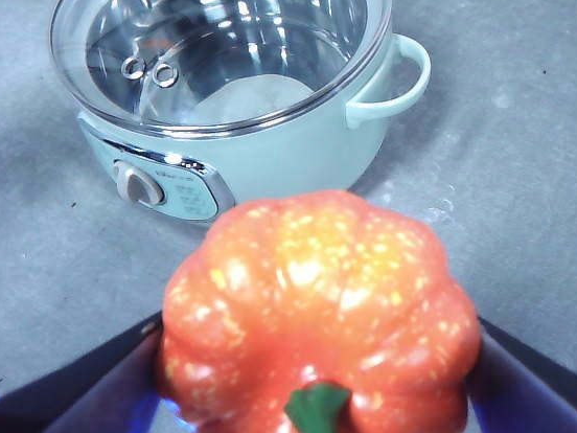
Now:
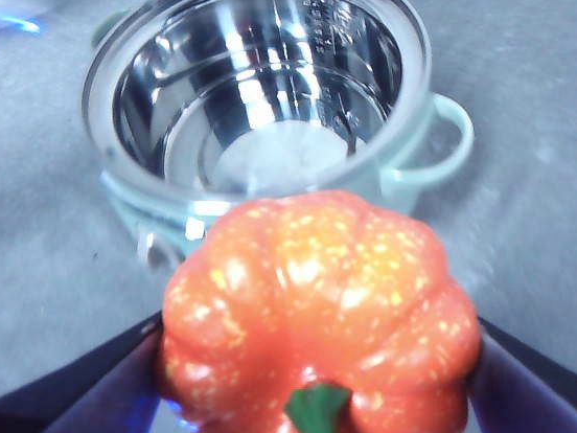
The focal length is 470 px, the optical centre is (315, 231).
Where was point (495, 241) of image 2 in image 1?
[456, 180]
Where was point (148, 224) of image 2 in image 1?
[127, 159]
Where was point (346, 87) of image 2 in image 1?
[311, 35]
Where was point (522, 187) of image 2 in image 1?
[480, 132]
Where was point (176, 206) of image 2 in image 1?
[155, 138]
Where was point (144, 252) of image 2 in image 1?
[124, 187]
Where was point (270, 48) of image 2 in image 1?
[240, 1]
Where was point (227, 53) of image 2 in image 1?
[200, 7]
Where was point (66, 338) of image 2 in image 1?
[49, 281]
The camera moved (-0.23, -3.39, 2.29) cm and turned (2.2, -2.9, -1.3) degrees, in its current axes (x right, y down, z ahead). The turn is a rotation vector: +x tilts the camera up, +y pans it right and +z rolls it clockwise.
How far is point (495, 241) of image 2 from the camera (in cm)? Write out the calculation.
In image 1: (456, 180)
Lens distortion: small
With the camera's turn undone = (456, 180) rotated by (-2.2, 2.9, 1.3) degrees = (483, 201)
Shift in y = 201 − 241 = -40 px
Pixels from centre = 201 − 231 = -30 px
Depth = (focal length × move down − pixels from centre × move ahead) / shift = (470 × (-3.39) − (-30) × 2.29) / (-40) = (-1593.3 − (-68.7)) / (-40) = -1524.6 / (-40) = 38.1 cm
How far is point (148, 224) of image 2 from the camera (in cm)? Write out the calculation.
In image 1: (127, 159)
Lens distortion: small
With the camera's turn undone = (127, 159) rotated by (-2.2, 2.9, 1.3) degrees = (156, 175)
Shift in y = 175 − 224 = -49 px
Pixels from centre = 175 − 231 = -56 px
Depth = (focal length × move down − pixels from centre × move ahead) / shift = (470 × (-3.39) − (-56) × 2.29) / (-49) = (-1593.3 − (-128.24)) / (-49) = -1465.06 / (-49) = 29.9 cm
